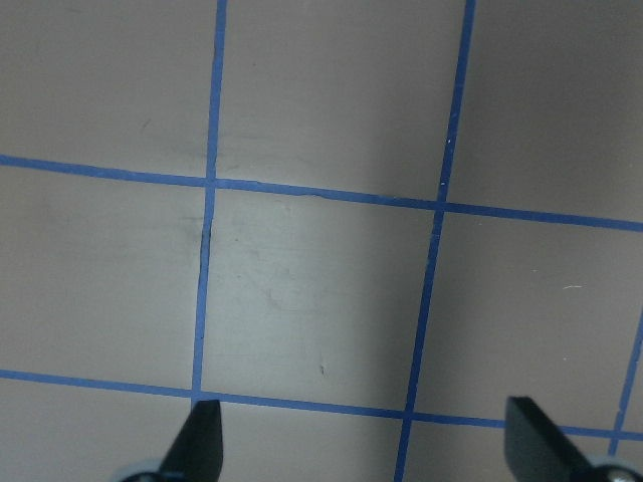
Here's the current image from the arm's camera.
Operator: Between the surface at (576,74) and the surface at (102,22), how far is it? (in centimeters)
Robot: 47.1
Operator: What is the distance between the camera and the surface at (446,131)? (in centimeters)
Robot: 47.2
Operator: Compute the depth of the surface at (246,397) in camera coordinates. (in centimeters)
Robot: 52.2
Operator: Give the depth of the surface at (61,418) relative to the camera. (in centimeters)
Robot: 52.7
